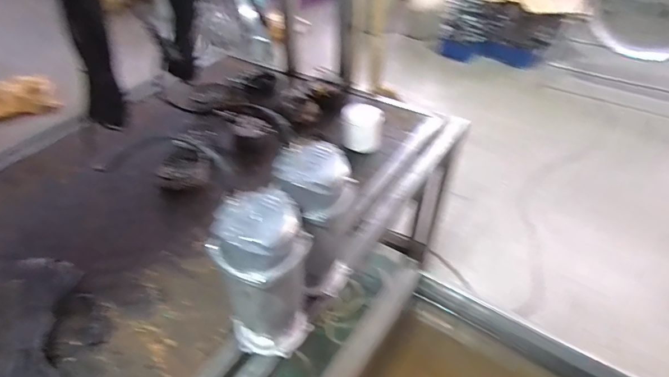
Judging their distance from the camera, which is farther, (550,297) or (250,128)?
(550,297)

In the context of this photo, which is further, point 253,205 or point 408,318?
point 408,318

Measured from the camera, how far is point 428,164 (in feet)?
4.092

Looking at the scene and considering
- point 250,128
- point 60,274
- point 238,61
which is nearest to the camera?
point 60,274

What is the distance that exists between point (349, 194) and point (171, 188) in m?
0.605

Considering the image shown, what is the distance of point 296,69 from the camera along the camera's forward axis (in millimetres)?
1532

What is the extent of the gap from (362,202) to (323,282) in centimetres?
26.5

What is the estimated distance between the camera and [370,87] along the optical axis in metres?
1.535

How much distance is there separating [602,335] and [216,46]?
7.785ft

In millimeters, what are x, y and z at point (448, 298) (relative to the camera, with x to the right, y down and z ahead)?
(248, 242, 940)

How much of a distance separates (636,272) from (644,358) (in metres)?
0.421

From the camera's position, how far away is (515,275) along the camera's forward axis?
198.8cm

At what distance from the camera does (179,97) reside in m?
1.026

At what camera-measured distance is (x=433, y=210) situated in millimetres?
1636

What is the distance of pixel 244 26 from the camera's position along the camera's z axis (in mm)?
2390

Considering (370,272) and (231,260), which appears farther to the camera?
(370,272)

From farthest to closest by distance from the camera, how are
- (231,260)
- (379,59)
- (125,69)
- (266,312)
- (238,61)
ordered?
(238,61) > (379,59) > (125,69) > (266,312) > (231,260)

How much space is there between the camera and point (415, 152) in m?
1.252

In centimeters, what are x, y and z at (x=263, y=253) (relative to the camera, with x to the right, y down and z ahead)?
(-9.9, 9.1, 58.2)

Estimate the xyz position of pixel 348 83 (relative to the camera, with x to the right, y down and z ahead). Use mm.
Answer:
(48, -367, 1491)

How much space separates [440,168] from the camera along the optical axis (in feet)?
5.113

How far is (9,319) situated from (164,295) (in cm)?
29.3

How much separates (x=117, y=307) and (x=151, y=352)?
14.4cm
